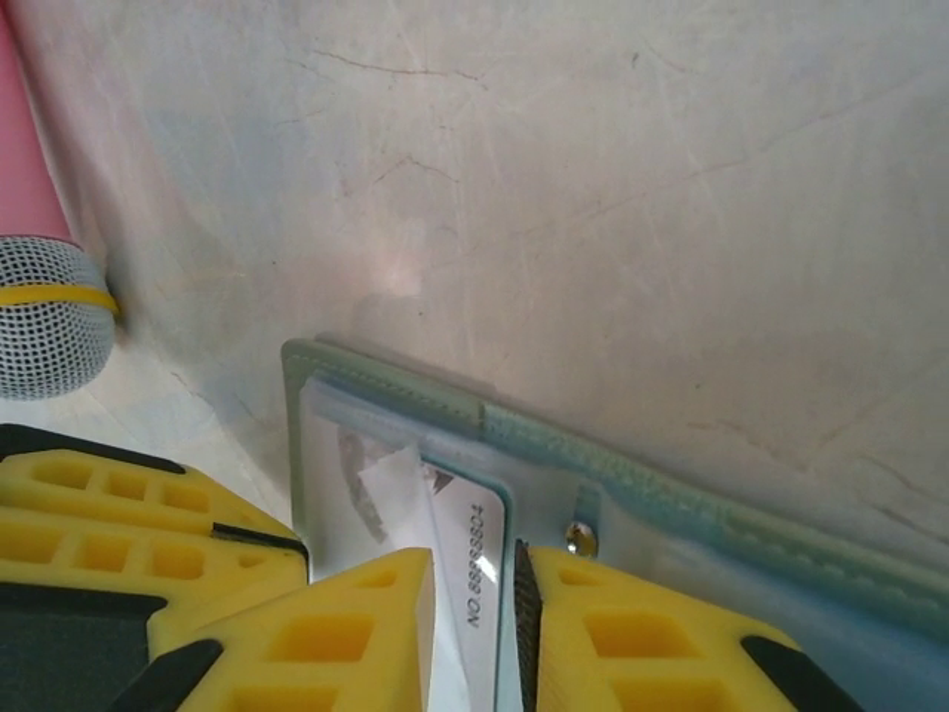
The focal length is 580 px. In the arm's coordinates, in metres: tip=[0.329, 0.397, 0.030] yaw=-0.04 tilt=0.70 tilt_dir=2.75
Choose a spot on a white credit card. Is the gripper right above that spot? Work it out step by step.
White credit card: pixel (478, 549)
Spot straight below the gripper: (511, 551)
Offset right in the picture ≈ -0.007 m
Offset up in the picture ≈ -0.002 m
Picture right, in the arm's axes = (cos(yaw), sin(yaw)) = (cos(-0.04), sin(-0.04)) = (0.999, -0.040)
Picture up, in the arm's axes = (-sin(yaw), cos(yaw)) = (0.040, 0.999)
Move = offset right * picture right + offset up * picture up = -0.007 * (0.999, -0.040) + (-0.002) * (0.040, 0.999) = (-0.007, -0.002) m
New position = tip + move = (0.329, 0.397) + (-0.007, -0.002) = (0.322, 0.395) m
Distance to move = sqrt((-0.007)^2 + (-0.002)^2) = 0.007 m
Lined up (within 0.02 m)? 0.007 < 0.02, so yes
